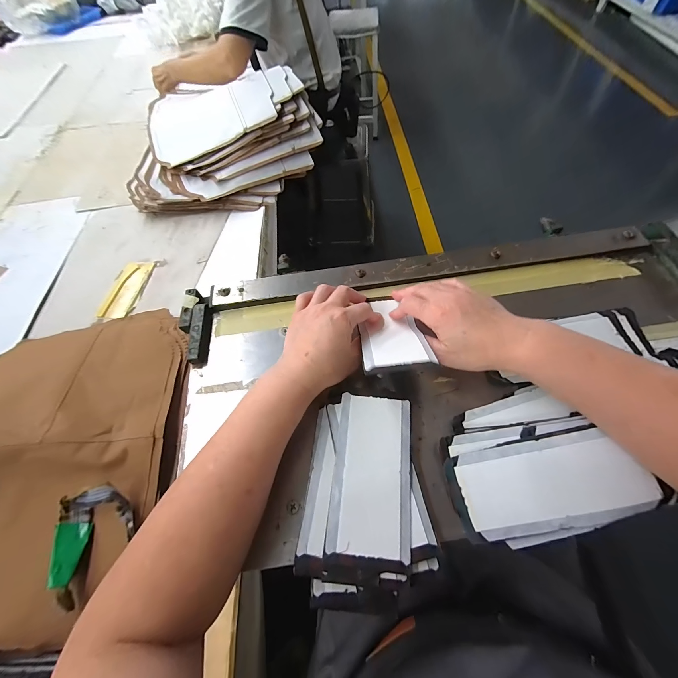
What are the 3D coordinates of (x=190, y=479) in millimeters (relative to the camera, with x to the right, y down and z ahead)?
(-114, 108, 223)

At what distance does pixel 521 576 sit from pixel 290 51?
139.2 centimetres

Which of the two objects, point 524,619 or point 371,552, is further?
point 524,619

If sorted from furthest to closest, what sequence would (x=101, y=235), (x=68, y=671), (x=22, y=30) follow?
(x=22, y=30), (x=101, y=235), (x=68, y=671)

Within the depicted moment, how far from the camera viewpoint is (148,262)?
0.624m

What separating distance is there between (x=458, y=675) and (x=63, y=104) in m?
1.877

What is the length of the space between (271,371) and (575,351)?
26.0cm

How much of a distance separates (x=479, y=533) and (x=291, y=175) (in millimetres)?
767

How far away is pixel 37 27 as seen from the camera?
1.503m

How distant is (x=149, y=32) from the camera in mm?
1295

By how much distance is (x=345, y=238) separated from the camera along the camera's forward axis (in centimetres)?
200.2

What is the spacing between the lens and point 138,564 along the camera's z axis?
0.199 metres

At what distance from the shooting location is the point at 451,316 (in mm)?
286

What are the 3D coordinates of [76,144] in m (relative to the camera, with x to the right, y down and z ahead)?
(-0.867, -0.640, 0.954)

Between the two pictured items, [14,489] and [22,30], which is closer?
[14,489]

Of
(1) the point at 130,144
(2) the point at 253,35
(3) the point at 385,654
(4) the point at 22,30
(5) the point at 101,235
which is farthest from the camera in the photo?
(4) the point at 22,30

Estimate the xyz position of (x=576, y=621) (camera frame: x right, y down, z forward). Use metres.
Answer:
(0.272, 0.322, 0.330)

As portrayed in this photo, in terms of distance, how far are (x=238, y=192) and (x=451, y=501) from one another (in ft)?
2.384

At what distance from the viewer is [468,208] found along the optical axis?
77.39 inches

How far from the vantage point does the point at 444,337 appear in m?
0.290

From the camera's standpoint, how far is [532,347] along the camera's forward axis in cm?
25.1

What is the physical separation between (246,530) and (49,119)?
162.0 cm

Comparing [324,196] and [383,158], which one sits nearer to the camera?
[324,196]
